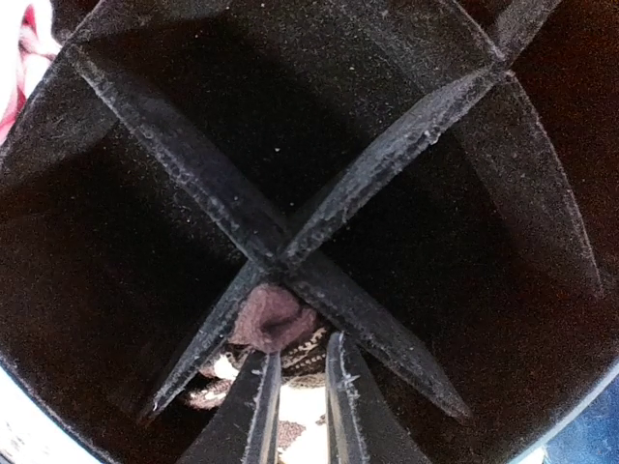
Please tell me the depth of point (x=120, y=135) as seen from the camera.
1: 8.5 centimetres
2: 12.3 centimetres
2
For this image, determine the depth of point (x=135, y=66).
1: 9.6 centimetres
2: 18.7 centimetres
1
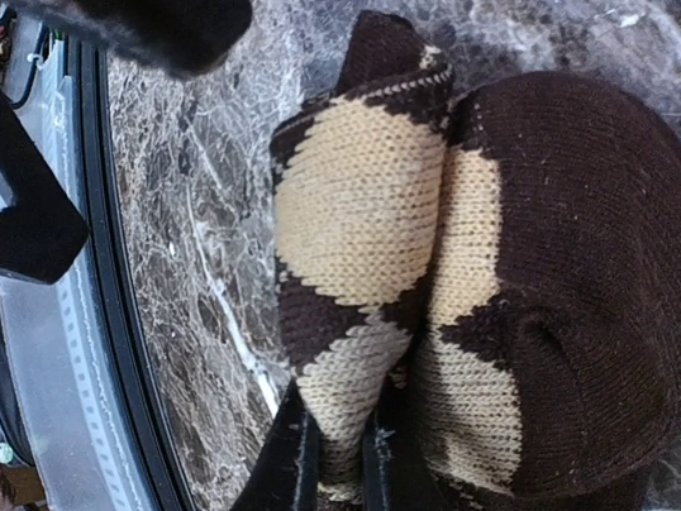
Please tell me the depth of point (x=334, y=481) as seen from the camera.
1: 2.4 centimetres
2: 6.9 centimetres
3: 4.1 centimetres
2
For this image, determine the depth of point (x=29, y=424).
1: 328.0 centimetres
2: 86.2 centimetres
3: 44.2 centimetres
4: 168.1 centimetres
3
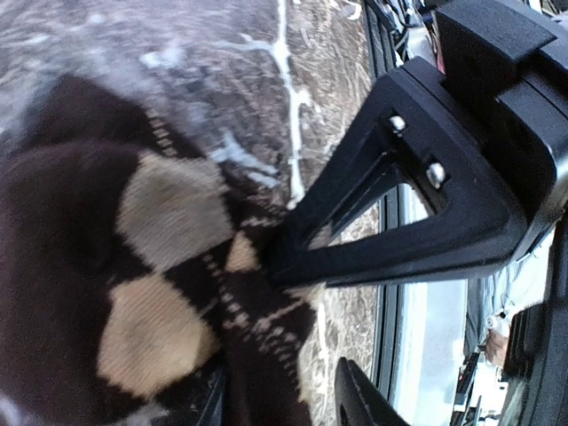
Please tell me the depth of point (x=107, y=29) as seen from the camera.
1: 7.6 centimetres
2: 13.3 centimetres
1
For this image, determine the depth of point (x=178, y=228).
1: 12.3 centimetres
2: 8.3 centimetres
2
